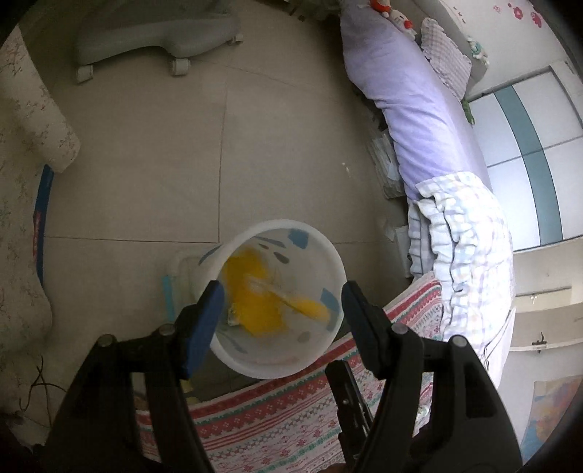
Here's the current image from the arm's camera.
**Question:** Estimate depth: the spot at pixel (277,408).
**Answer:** roughly 7.9 inches

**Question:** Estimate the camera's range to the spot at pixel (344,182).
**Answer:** roughly 29.7 inches

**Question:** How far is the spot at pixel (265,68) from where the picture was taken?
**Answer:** roughly 26.5 inches

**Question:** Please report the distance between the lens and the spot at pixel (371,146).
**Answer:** roughly 33.3 inches

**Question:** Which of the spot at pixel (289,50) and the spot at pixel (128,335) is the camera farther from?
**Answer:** the spot at pixel (289,50)

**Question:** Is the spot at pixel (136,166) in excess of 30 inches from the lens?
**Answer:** no

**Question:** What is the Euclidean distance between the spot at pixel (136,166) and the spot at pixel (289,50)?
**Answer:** roughly 32.7 inches

